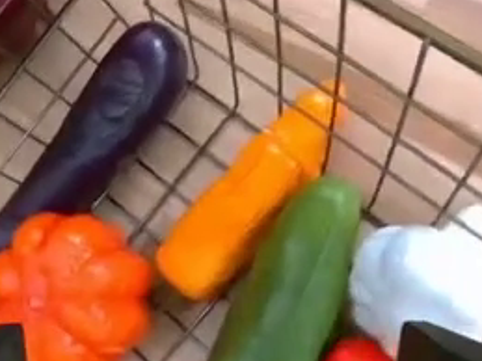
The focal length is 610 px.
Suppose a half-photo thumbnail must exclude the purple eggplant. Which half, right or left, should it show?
Right
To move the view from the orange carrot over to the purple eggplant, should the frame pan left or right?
Left
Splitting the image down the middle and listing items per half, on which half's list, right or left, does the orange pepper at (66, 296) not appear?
Right
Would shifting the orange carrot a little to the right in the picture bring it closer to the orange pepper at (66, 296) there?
No
